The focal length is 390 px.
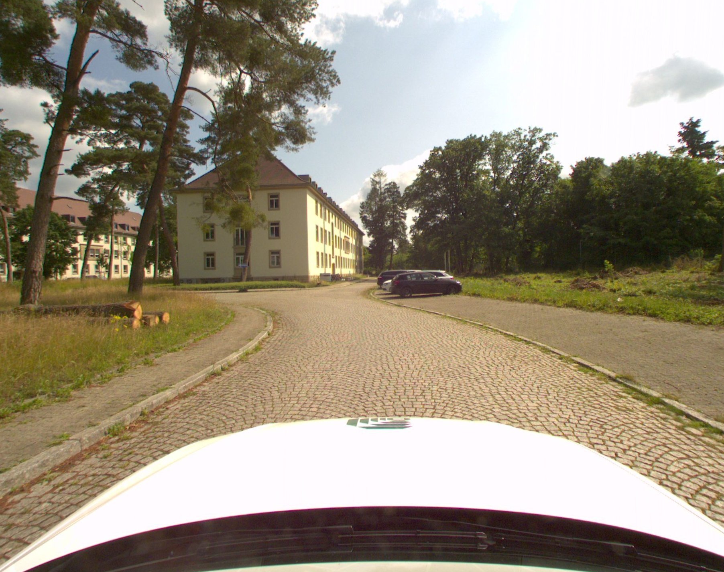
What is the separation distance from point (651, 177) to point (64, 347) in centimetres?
6094

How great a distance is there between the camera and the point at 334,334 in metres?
9.53

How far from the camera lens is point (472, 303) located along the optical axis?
17.3m

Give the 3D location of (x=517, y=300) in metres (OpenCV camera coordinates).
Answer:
(7.09, 0.65, 17.55)

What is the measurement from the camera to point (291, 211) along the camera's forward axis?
47716 millimetres

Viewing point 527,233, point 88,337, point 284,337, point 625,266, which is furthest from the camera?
point 527,233

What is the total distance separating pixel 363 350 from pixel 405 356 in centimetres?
97

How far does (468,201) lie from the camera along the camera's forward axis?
5662 centimetres

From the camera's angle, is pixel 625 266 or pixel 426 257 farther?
pixel 426 257

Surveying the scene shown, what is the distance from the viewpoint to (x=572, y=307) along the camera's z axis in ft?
46.2

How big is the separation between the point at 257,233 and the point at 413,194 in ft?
105

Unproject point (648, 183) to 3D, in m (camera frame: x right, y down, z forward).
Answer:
(35.64, -12.53, 46.90)

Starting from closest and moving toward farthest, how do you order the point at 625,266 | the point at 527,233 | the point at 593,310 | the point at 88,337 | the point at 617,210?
the point at 88,337 → the point at 593,310 → the point at 625,266 → the point at 617,210 → the point at 527,233

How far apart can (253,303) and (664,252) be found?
54772 mm

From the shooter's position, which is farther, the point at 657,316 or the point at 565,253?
the point at 565,253

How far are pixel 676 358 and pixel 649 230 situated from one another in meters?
53.5

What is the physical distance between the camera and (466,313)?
46.0 feet

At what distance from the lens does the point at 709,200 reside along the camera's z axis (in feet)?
161

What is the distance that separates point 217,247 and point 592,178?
5713 centimetres

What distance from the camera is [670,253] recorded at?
175 feet

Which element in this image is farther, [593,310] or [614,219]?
[614,219]

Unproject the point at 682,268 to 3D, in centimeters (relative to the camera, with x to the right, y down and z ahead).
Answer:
(3313, -181, 3921)

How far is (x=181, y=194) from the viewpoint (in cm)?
4907
